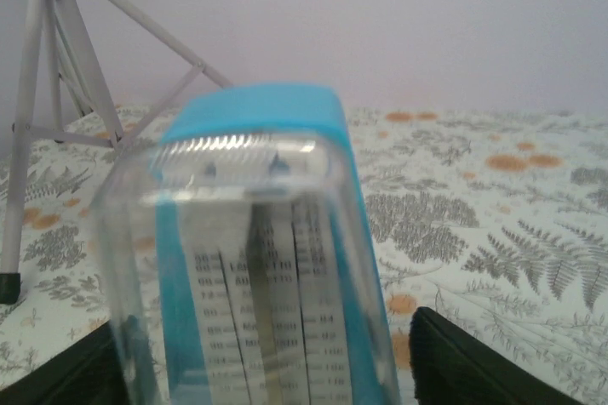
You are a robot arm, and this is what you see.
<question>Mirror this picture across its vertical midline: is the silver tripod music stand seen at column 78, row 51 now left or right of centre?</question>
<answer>Right.</answer>
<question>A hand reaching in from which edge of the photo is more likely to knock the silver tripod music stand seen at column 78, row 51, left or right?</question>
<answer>Left.</answer>
